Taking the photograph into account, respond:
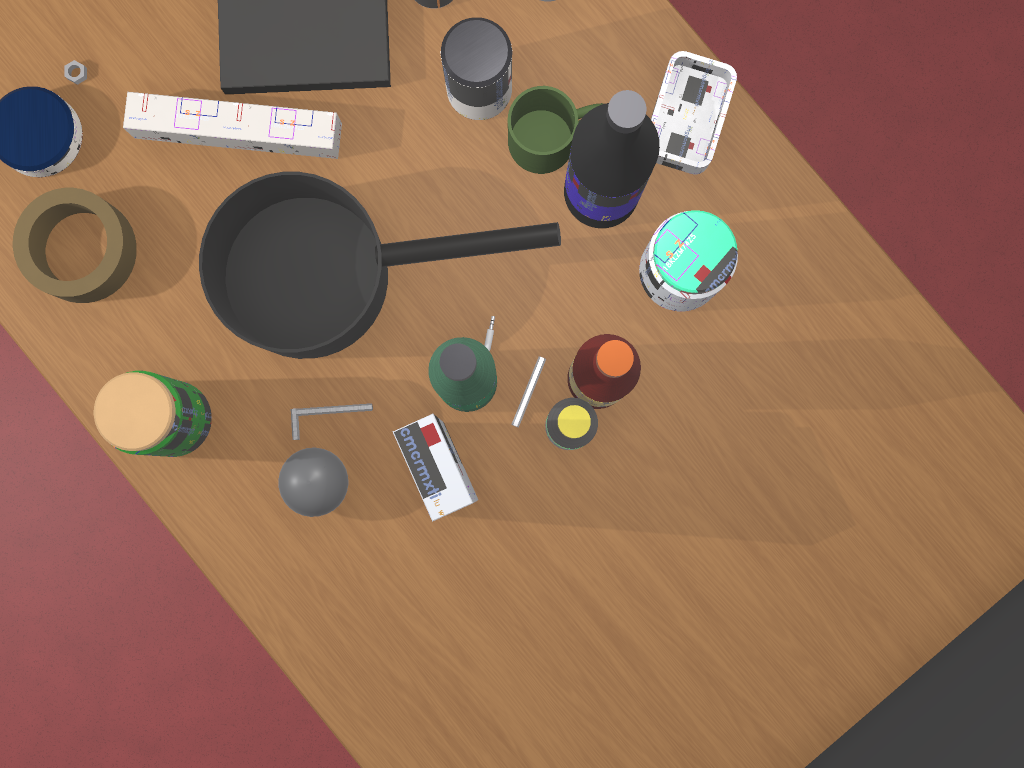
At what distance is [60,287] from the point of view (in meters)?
1.30

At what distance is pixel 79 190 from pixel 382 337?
0.32 meters

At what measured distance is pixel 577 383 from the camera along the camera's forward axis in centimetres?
120.5

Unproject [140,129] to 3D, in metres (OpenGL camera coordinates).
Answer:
(-0.362, 0.248, -1.314)

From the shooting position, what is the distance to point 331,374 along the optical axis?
1339 millimetres

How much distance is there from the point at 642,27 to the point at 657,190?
168 mm

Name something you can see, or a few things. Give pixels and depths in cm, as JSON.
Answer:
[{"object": "bottle", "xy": [463, 374], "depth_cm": 110.8}]

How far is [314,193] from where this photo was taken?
4.353ft

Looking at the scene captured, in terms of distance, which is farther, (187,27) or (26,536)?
(26,536)

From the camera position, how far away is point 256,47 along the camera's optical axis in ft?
4.39

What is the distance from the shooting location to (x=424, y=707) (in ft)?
4.32

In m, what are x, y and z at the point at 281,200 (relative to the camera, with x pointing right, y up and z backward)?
(-0.230, 0.183, -1.344)

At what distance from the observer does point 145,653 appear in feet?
6.91

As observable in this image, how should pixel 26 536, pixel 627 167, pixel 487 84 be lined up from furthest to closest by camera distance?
pixel 26 536, pixel 487 84, pixel 627 167

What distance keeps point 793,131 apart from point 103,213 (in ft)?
4.05

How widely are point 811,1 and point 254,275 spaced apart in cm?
123.0

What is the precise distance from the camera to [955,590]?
4.346ft

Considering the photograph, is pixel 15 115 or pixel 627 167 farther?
pixel 15 115
